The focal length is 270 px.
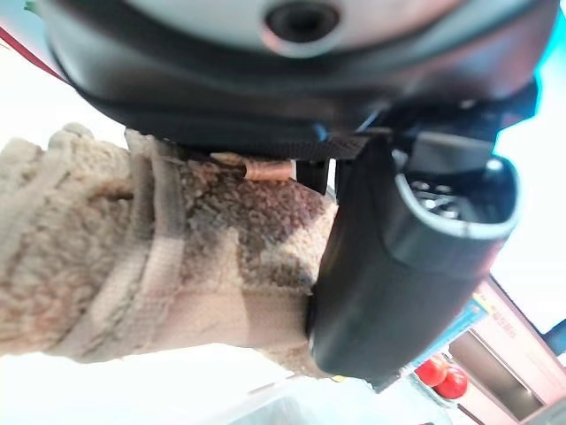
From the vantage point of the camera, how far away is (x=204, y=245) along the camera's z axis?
0.071 meters

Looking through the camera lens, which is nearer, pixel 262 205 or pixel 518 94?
pixel 518 94

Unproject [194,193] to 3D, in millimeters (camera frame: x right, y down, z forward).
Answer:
(-28, -8, 73)

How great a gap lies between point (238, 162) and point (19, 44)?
0.193 m

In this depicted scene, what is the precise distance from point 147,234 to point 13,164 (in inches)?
1.39

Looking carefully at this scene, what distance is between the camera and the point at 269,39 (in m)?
0.046

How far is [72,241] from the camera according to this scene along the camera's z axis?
0.061 meters

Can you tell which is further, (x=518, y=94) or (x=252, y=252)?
(x=252, y=252)

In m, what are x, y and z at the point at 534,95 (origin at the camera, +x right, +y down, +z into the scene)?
(0.052, -0.028, 0.058)

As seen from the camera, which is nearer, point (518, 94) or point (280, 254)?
point (518, 94)

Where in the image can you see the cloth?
[133, 258]

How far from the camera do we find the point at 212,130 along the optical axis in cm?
6.5

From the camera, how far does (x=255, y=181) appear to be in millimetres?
83

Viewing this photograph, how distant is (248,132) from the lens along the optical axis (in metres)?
0.064

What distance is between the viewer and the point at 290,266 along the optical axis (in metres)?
0.083

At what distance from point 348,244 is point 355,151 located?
0.026 meters

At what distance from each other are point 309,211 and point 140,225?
5.0cm

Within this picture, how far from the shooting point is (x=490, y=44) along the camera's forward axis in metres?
0.045
